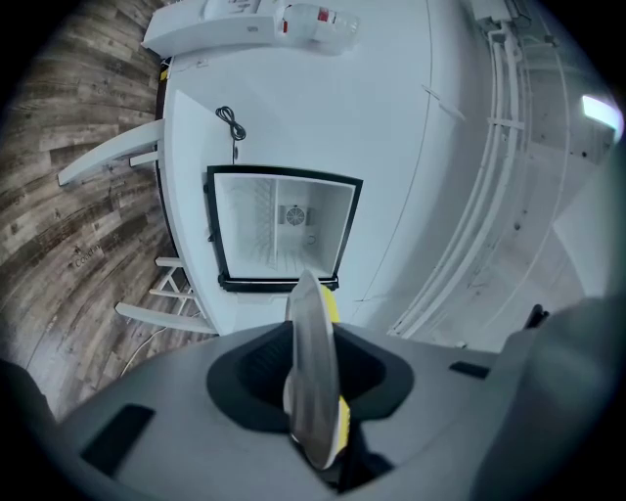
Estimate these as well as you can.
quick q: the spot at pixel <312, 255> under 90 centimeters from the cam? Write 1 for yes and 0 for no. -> 1
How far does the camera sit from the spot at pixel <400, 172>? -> around 101.3 centimeters
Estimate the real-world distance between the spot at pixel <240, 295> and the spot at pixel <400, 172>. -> around 137.2 centimeters
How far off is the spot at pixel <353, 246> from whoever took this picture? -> around 135.2 centimeters
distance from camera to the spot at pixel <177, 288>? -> around 101.5 centimeters
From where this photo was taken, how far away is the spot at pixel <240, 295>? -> around 53.8 centimeters
